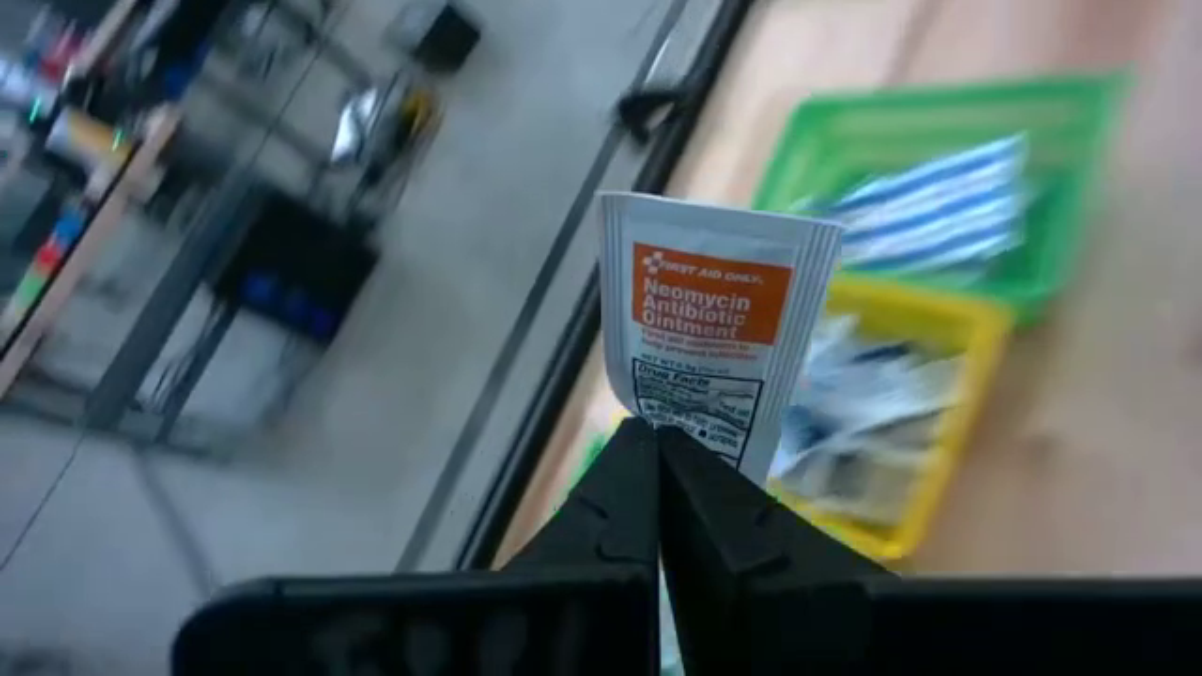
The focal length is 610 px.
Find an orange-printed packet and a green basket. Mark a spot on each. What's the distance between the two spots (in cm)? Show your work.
Orange-printed packet: at (716, 273), depth ≈ 8.9 cm
Green basket: at (857, 138), depth ≈ 35.3 cm
Offset in the image plane ≈ 17.1 cm
Depth offset = 35.3 - 8.9 = 26.4 cm
Straight-line distance = √(offset in the image plane² + depth offset²) = √(17.1² + 26.4²) = 31.5 cm
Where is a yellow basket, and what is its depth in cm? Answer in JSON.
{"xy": [949, 322], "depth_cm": 26.6}
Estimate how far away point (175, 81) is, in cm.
257.4
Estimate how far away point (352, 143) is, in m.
2.891
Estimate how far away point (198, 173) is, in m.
2.624
